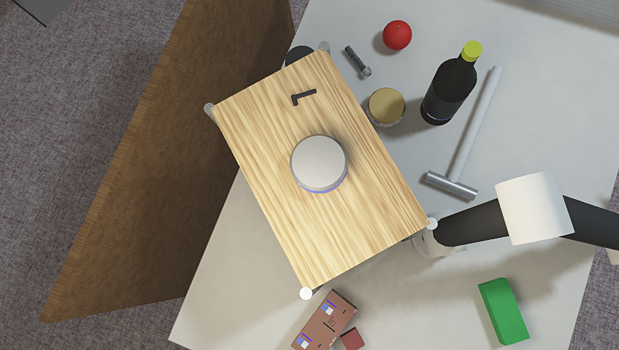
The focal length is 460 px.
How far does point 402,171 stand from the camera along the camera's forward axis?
1028 mm

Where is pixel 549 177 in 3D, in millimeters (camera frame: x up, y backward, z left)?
(-3, -575, -299)

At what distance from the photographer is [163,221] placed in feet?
3.905

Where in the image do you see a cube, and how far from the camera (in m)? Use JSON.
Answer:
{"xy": [352, 339], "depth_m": 0.933}

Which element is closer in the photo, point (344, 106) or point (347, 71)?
point (344, 106)

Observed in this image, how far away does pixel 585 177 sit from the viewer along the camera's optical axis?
99.6 centimetres

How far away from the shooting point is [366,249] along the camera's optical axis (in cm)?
67.0

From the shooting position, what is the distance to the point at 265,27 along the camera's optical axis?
1.407 m

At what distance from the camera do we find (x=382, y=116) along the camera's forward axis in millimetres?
1019

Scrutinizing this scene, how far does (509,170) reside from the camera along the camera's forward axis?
1.010 metres

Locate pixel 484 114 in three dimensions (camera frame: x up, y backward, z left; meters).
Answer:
(0.133, -1.017, -0.385)

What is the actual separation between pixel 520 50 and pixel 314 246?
2.385ft

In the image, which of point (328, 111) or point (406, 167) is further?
point (406, 167)

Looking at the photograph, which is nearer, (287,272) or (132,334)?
(287,272)

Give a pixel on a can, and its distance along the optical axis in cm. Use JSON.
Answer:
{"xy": [385, 107], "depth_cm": 102.3}

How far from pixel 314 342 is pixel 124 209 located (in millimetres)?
479

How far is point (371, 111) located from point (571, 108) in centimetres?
44.7

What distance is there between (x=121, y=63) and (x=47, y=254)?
923mm

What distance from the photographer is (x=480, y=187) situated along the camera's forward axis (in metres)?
1.008

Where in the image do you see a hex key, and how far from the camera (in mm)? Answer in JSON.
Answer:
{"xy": [301, 95], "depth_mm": 716}
